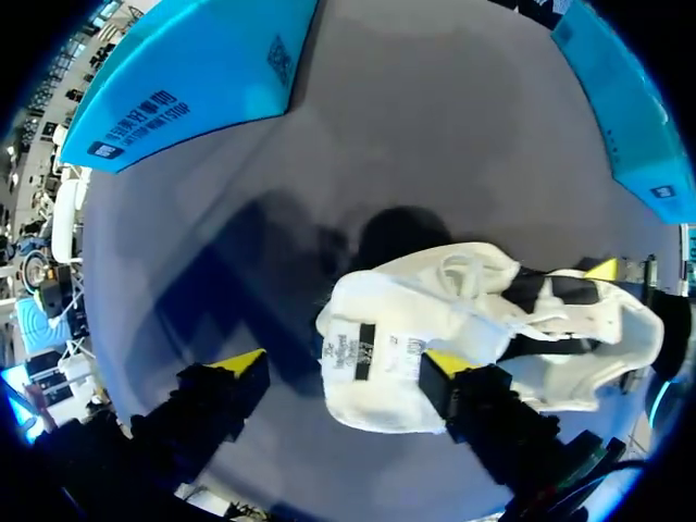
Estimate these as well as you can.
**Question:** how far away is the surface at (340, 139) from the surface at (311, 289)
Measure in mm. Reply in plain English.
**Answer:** Best guess: 126mm.

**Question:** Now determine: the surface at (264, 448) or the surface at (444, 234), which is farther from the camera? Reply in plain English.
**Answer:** The more distant is the surface at (264, 448).

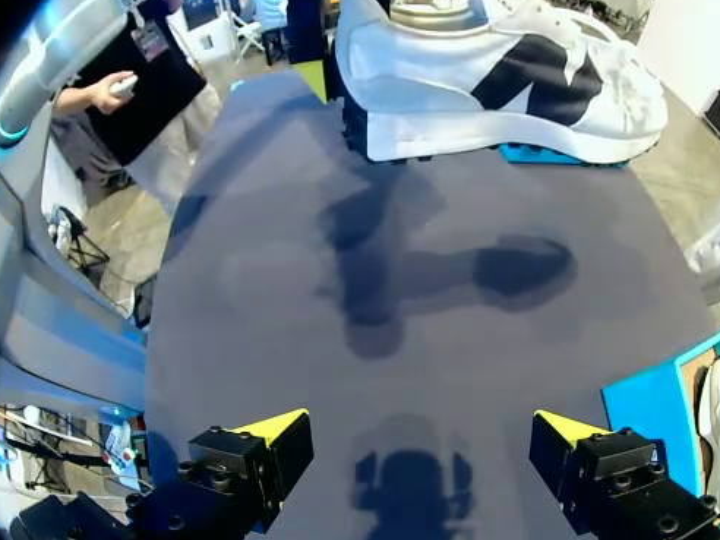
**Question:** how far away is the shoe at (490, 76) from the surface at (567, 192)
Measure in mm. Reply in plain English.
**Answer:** Best guess: 414mm.

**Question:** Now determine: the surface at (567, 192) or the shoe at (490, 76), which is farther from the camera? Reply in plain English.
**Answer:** The more distant is the surface at (567, 192).

